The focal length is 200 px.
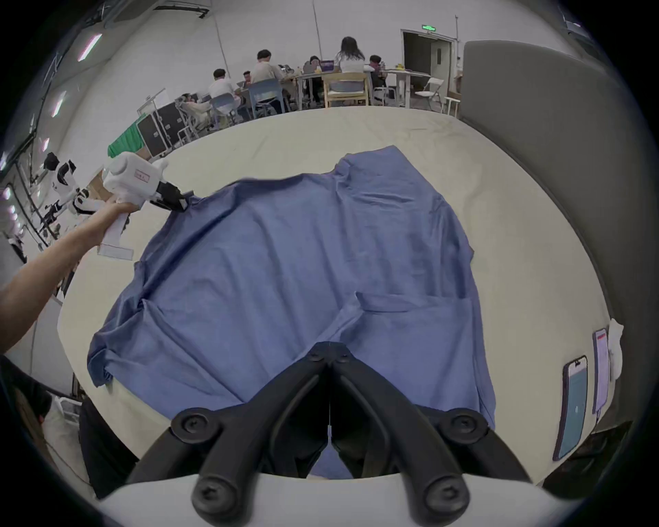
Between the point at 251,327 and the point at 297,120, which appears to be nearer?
the point at 251,327

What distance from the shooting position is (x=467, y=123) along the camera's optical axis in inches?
26.89

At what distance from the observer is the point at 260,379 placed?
0.572 ft

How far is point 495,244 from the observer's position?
0.243 metres

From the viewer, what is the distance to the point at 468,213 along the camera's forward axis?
0.287 metres

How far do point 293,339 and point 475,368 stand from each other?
20.4cm

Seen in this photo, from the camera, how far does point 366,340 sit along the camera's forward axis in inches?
7.50

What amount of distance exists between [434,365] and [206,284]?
30.9 cm

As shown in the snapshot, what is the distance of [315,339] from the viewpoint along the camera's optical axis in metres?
0.194

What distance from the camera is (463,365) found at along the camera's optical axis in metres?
0.157

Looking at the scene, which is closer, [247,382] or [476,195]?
[247,382]

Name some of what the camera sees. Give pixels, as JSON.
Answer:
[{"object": "wooden chair", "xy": [346, 90]}, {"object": "grey panel", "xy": [552, 143]}]

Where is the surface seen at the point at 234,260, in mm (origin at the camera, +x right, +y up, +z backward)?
(-142, 6, -271)

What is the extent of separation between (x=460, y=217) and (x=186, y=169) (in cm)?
92.4

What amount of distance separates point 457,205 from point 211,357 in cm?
44.6

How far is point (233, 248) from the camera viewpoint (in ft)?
0.935

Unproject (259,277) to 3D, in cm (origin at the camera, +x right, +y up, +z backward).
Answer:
(-9.1, -1.7, -24.7)

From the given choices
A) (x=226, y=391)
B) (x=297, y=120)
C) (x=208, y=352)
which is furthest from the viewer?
(x=297, y=120)
